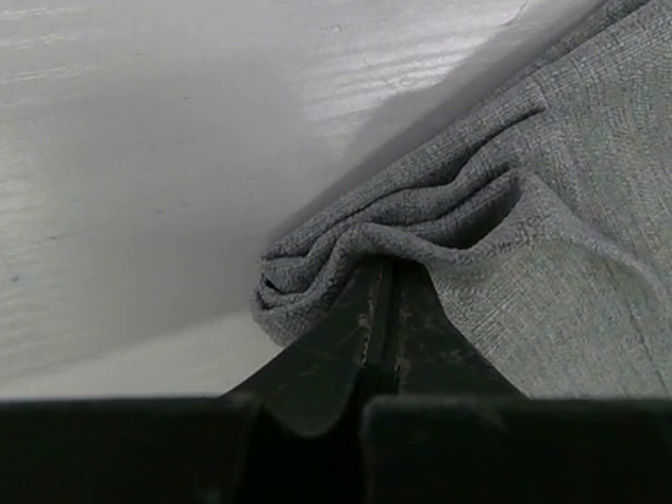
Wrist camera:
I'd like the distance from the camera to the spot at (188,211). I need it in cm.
About 13.8 centimetres.

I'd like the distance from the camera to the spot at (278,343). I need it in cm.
About 15.6 centimetres.

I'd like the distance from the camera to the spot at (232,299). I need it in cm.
About 15.0 centimetres.

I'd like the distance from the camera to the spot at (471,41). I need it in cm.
About 13.2 centimetres.

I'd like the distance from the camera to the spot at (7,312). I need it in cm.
About 14.0 centimetres.

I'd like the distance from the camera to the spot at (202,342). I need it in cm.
About 15.4 centimetres.

